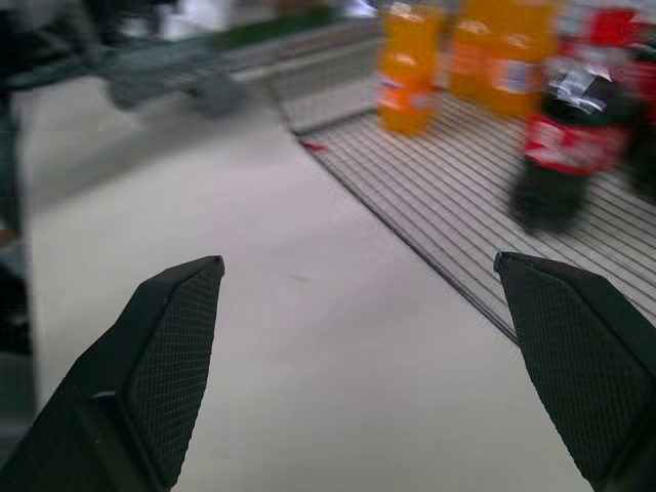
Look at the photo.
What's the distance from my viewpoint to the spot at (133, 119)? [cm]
51.2 cm.
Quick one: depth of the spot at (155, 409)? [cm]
6.2 cm.
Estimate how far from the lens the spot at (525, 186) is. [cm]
30.6 cm.
